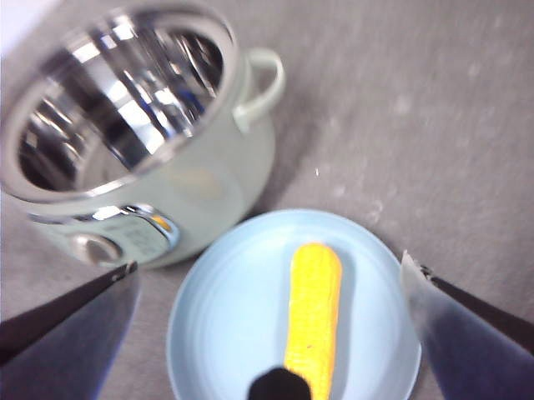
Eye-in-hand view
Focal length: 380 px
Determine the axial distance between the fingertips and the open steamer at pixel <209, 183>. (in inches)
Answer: about 6.9in
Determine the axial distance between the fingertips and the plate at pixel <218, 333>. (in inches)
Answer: about 5.7in
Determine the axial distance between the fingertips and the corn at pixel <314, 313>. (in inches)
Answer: about 4.4in
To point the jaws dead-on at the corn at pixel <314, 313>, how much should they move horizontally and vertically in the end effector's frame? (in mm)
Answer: 30mm to the right; 107mm down
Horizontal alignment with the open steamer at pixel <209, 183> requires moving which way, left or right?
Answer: left
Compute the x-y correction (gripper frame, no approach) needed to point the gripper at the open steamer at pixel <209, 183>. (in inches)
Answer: 2.0in to the left; 1.1in down
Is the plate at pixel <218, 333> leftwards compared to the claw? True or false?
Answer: true
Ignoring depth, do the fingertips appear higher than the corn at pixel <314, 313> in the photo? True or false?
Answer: true
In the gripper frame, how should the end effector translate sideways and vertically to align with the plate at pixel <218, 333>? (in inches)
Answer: 1.9in to the left; 6.0in down
